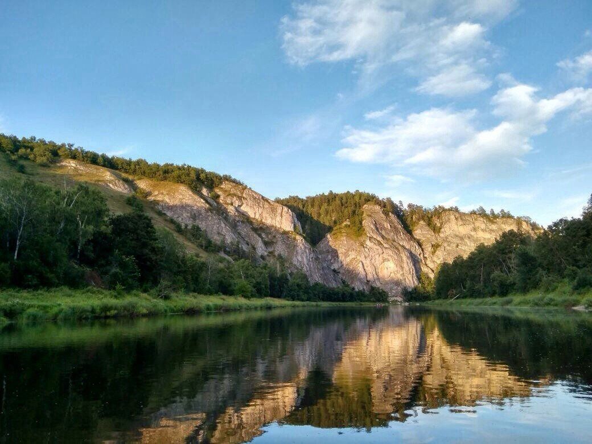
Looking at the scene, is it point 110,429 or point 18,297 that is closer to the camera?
point 110,429

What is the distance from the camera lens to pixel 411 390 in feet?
42.1

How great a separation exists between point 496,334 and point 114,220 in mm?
52892

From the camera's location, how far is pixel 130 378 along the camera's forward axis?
13.7 m

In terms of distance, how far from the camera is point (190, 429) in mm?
8820

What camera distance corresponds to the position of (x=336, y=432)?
8828mm

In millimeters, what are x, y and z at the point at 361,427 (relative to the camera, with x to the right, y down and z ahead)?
(1397, 4411, 9219)

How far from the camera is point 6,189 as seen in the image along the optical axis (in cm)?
4334

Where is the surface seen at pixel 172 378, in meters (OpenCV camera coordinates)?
(-4.00, 5.09, 13.95)

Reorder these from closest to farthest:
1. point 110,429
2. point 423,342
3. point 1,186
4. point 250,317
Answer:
point 110,429
point 423,342
point 1,186
point 250,317

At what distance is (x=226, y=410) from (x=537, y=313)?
5581 centimetres

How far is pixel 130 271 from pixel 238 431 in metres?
53.2

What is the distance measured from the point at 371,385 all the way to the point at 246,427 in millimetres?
5476

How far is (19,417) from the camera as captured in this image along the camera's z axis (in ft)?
30.5

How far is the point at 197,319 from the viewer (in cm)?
4681

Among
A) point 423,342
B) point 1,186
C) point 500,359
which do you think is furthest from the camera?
point 1,186

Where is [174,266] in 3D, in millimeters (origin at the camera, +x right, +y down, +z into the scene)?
(-20028, 7364, 70875)

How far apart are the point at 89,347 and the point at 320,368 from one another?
37.9ft

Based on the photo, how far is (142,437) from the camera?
8.27m

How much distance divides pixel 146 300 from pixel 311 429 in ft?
158

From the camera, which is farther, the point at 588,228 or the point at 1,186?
the point at 588,228

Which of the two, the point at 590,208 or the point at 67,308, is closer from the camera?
the point at 67,308

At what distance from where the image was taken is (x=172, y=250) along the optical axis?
73188 millimetres
